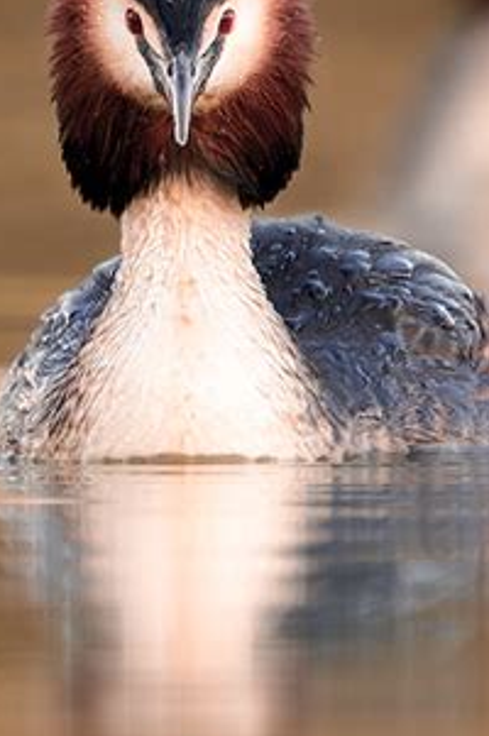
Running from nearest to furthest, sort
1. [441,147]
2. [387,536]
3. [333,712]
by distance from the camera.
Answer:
[333,712]
[387,536]
[441,147]

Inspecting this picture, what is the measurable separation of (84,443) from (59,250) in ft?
26.8

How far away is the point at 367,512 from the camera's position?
13886 mm

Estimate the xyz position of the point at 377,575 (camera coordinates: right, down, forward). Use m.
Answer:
(0.27, 0.43, 12.71)

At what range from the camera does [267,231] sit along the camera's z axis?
15.9 m

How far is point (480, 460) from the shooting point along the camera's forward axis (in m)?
15.1

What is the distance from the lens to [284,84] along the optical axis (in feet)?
49.9

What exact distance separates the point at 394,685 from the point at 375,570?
1.59 metres

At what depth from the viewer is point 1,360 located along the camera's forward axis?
59.7ft

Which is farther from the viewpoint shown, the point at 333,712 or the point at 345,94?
the point at 345,94

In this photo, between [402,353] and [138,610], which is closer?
[138,610]

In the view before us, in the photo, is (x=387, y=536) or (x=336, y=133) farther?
(x=336, y=133)

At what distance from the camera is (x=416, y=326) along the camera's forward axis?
15.2m

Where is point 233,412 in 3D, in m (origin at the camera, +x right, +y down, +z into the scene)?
(-0.03, 0.10, 14.64)

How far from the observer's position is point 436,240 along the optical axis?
2479 centimetres

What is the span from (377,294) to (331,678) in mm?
4215

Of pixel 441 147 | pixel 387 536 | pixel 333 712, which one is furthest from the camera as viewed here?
pixel 441 147

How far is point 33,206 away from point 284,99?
1003 cm

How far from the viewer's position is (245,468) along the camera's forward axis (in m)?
14.7

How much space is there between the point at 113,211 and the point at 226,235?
18.1 inches

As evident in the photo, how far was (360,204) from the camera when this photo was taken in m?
27.3

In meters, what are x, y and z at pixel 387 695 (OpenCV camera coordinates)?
(0.26, 0.59, 11.07)

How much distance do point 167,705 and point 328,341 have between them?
4.33 meters
